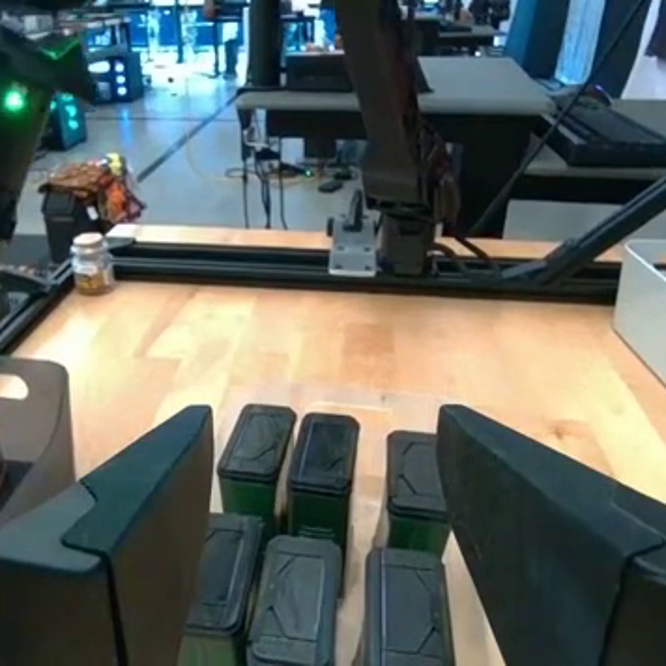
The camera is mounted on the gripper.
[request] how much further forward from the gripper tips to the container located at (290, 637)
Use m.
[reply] 0.069 meters
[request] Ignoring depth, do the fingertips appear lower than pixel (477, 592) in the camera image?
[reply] no
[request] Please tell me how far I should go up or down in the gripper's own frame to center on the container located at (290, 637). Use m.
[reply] down by 0.119 meters
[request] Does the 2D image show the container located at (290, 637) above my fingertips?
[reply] no
